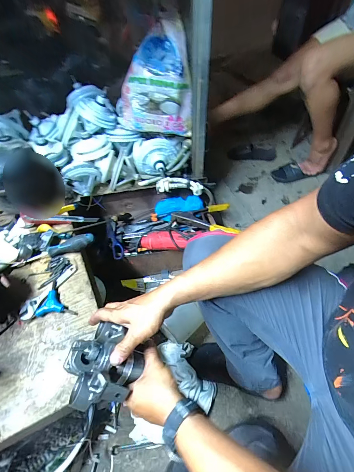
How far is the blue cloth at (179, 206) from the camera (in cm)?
93.9
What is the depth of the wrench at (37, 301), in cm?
56.1
